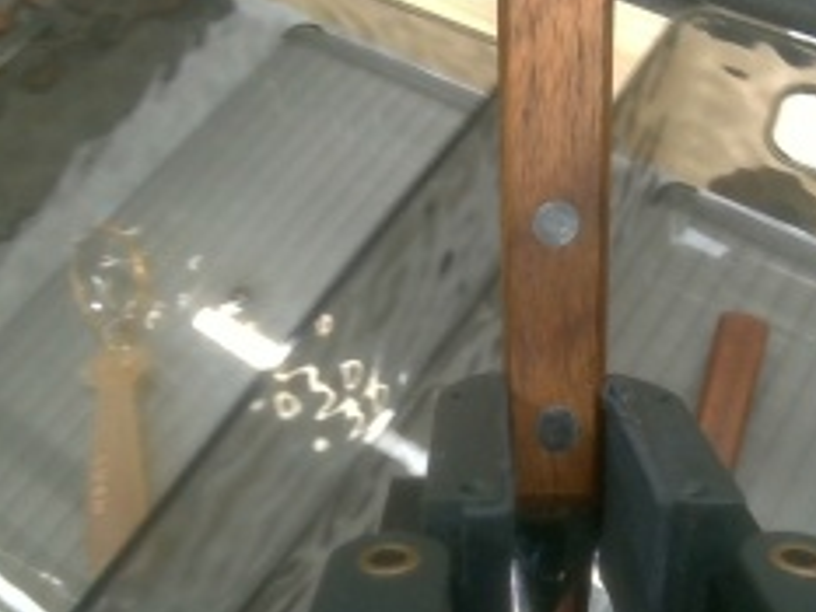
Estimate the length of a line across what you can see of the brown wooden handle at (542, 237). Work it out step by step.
Actual span ≈ 1.1 cm
Edges: (506, 237), (604, 237)
Span in pixels = 604 − 506 = 98 px
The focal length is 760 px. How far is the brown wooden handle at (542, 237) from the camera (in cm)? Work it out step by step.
Depth = focal length × actual span / span in pixels = 760 × 1.1 / 98 = 8.5 cm
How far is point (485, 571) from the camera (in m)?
0.071
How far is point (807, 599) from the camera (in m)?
0.062
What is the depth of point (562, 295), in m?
0.084
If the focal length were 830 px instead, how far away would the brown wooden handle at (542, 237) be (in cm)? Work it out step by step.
Depth = focal length × actual span / span in pixels = 830 × 1.1 / 98 = 9.3 cm
